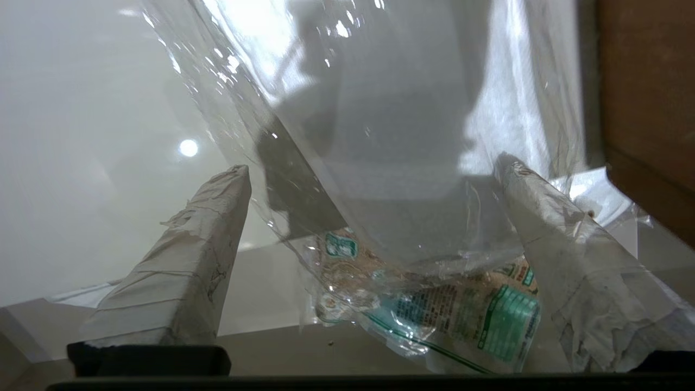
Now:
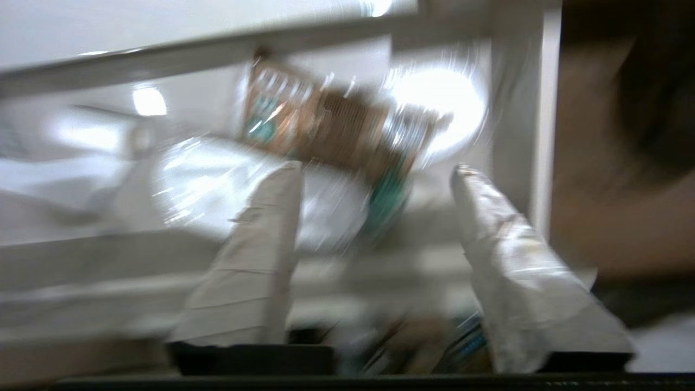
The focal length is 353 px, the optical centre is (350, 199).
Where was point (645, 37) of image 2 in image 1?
out of view
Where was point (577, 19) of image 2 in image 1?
out of view
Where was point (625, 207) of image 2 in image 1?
out of view
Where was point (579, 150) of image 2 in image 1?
out of view
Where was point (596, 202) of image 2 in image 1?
out of view
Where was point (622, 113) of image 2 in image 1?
out of view
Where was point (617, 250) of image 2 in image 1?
out of view
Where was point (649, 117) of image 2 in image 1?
out of view
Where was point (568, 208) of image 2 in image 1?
out of view
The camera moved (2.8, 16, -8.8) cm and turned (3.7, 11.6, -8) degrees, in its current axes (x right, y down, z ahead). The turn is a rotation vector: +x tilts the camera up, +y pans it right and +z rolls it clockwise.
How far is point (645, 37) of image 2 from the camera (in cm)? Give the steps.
In image 1: out of view, so can't triangulate
Depth by eye ≈ 79.6 cm
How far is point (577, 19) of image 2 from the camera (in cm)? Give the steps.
In image 1: out of view, so can't triangulate
Depth by eye ≈ 78.6 cm
